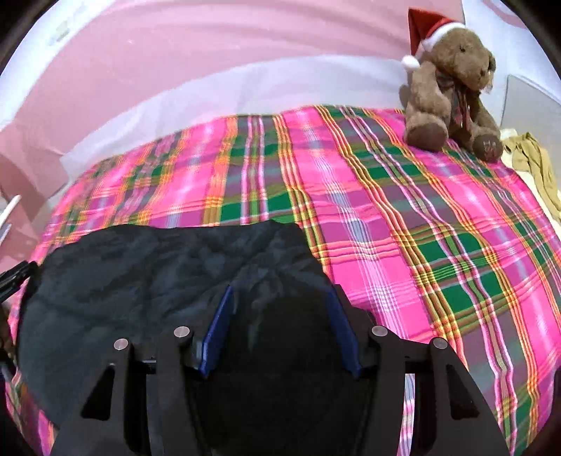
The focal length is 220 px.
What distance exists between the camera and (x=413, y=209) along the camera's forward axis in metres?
0.277

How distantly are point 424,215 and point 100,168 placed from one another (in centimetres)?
93.2

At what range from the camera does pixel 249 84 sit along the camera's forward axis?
508 millimetres

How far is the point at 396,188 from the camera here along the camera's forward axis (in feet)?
1.027

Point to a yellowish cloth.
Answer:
(533, 165)

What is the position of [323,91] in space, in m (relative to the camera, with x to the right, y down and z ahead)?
(0.133, -0.423, 0.526)

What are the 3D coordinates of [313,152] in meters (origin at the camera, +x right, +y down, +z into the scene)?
(0.071, -0.168, 0.412)

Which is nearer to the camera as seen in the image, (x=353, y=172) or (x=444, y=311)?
(x=444, y=311)

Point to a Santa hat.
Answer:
(431, 29)

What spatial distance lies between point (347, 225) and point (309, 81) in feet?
1.607

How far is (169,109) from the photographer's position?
53.2 cm

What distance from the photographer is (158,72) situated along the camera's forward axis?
0.433 meters

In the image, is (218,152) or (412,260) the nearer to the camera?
(412,260)

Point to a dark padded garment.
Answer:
[140,277]

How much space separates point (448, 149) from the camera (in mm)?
396

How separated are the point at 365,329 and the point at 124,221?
1.441 ft

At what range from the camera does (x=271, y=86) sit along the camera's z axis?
1.690ft

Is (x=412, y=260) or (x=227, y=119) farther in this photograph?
(x=227, y=119)

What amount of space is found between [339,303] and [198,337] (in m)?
0.060

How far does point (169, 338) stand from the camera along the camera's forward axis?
6.4 cm
